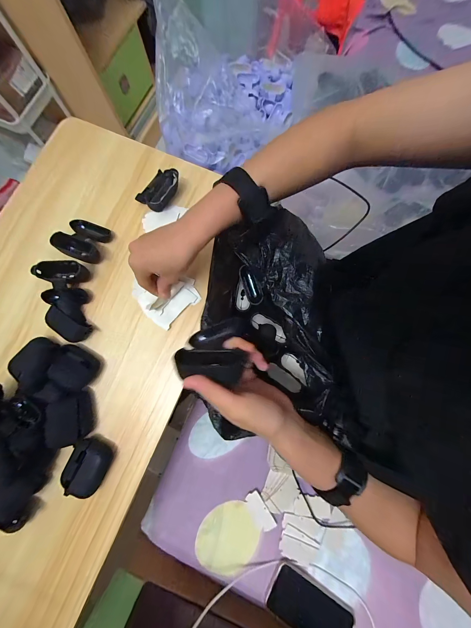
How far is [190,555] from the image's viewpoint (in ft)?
1.408

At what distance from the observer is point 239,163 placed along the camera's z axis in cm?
61.7

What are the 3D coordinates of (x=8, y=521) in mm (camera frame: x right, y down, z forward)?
(-280, 255, 292)

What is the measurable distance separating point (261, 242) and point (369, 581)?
0.622 meters

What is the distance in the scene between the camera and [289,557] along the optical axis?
0.425m

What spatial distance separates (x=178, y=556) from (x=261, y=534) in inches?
6.13

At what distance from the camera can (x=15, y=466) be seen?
278 mm

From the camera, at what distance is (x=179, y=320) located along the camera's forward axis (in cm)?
36.3

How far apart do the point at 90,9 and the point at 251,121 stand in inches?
33.31

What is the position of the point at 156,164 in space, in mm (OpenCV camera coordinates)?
(-131, -248, 392)

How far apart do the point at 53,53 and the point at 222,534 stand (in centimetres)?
142.8

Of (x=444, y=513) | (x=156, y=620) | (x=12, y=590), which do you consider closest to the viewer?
(x=444, y=513)

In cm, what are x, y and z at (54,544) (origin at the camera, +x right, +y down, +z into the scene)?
(-23.5, 29.8, 30.6)

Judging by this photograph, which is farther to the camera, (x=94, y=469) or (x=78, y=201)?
(x=78, y=201)

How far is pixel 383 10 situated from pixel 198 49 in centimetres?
55.4

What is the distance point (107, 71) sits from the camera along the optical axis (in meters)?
0.935

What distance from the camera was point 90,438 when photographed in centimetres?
32.3

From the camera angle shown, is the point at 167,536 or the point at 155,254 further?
the point at 167,536

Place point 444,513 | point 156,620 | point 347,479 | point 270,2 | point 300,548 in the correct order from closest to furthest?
point 444,513 < point 347,479 < point 156,620 < point 300,548 < point 270,2

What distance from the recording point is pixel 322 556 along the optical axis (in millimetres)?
429

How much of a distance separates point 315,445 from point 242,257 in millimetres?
252

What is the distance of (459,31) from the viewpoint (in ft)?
2.109

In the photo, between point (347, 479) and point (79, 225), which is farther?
point (79, 225)
